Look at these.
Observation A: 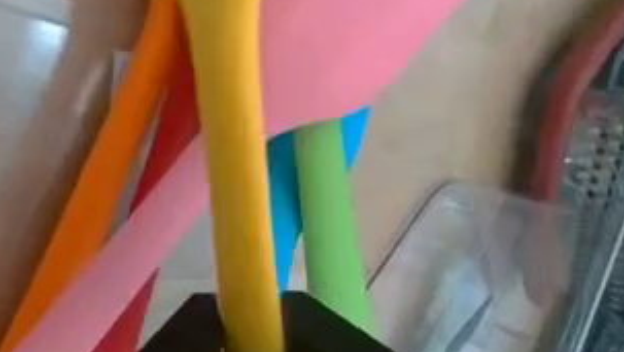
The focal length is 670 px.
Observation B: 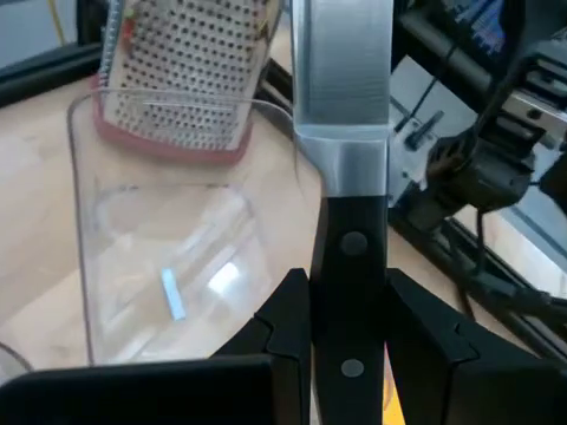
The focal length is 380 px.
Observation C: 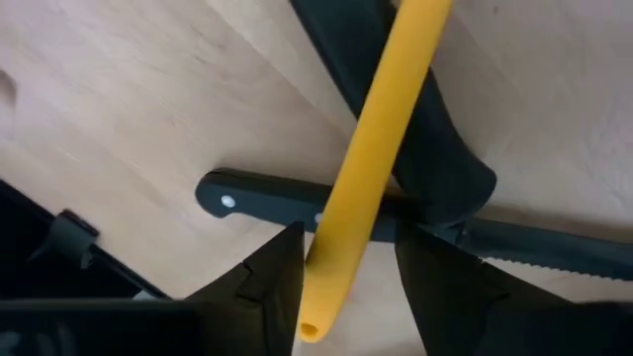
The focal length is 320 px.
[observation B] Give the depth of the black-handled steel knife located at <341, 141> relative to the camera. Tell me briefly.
It's roughly 84 millimeters from the lens.
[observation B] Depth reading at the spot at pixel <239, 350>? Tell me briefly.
63 millimeters, roughly.
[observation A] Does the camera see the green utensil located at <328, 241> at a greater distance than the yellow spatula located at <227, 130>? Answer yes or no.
Yes
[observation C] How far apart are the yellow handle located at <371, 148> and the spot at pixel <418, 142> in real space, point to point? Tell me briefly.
About 17 millimeters.
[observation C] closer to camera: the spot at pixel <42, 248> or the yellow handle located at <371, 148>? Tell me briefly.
It looks like the yellow handle located at <371, 148> is nearer.
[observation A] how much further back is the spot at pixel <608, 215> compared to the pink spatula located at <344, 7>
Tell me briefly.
The spot at pixel <608, 215> is 201 millimeters farther back.
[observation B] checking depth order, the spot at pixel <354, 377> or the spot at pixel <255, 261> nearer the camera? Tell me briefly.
The spot at pixel <354, 377> is closest.
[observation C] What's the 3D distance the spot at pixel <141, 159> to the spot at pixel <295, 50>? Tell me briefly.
I get 101 millimeters.
